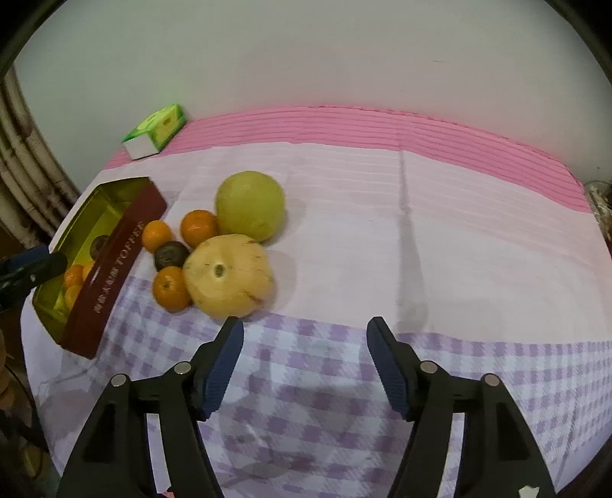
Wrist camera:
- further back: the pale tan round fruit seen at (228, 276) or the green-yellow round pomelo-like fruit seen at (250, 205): the green-yellow round pomelo-like fruit
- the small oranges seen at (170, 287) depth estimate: 17 cm
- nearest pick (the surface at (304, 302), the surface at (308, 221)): the surface at (304, 302)
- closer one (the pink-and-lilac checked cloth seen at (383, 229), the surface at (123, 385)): the surface at (123, 385)
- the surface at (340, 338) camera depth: 17 cm
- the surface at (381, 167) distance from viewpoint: 27 cm
